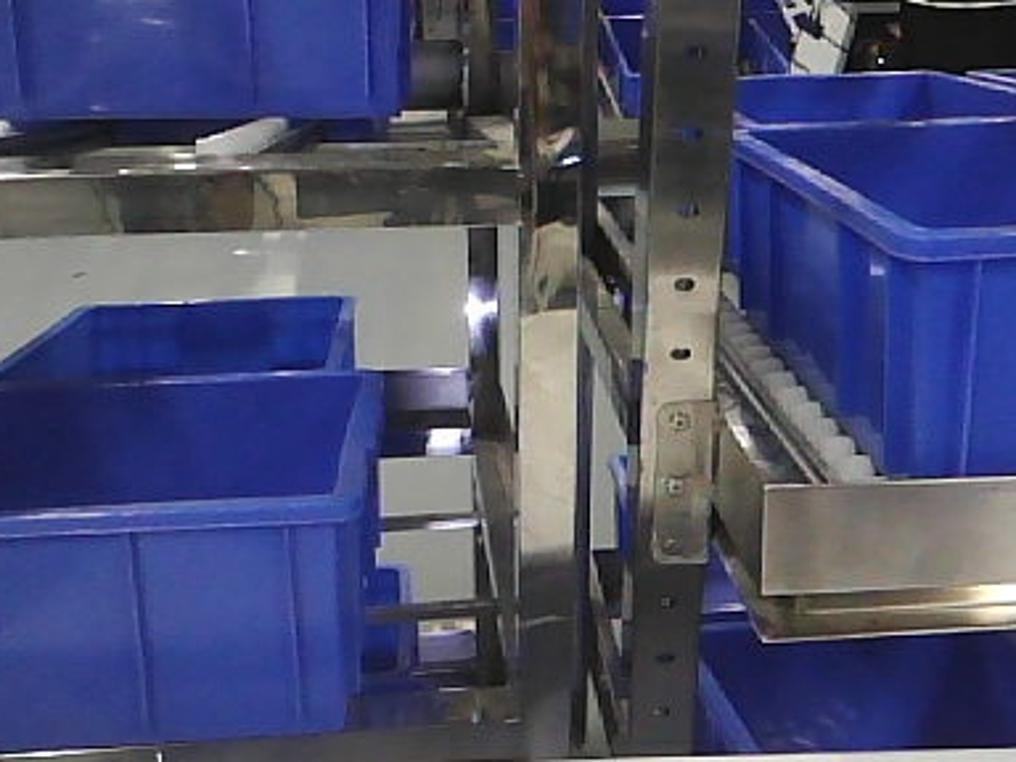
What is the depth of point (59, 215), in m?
0.751
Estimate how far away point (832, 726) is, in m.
1.404
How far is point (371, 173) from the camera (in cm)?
76.0
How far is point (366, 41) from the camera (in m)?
1.131
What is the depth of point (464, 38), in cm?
144.0
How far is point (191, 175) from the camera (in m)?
0.750
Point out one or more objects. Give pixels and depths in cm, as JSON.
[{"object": "large blue bin right shelf", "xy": [959, 295], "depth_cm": 73.8}, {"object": "blue bin", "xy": [223, 337], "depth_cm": 158.4}, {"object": "stainless steel shelf rack", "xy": [644, 527], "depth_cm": 90.2}, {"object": "blue bin bottom right shelf", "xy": [1001, 686], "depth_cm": 135.9}]
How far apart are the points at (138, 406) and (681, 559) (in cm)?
52.6
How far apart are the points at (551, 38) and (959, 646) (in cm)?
97.0
